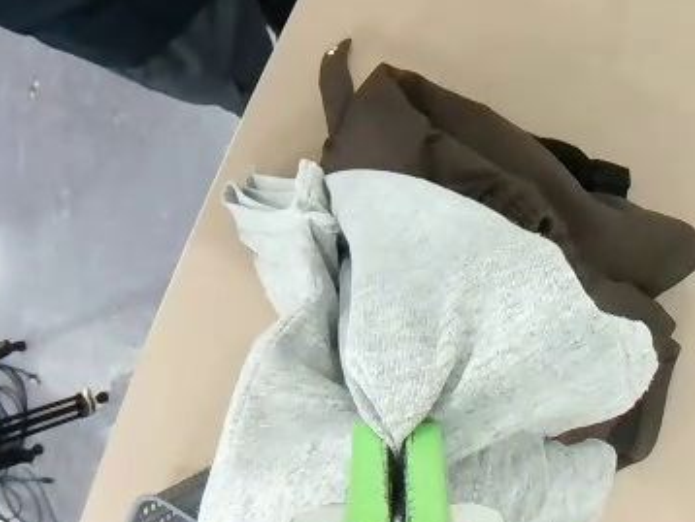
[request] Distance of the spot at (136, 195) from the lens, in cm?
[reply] The camera is 168.7 cm from the spot at (136, 195).
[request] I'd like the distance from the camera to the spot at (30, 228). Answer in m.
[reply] I'd estimate 1.782 m.
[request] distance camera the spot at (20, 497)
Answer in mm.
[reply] Depth: 1841 mm.
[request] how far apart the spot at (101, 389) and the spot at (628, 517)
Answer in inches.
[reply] About 57.6 in.
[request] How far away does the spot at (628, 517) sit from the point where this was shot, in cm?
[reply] Roughly 60.0 cm.
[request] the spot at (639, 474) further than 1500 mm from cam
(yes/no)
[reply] no
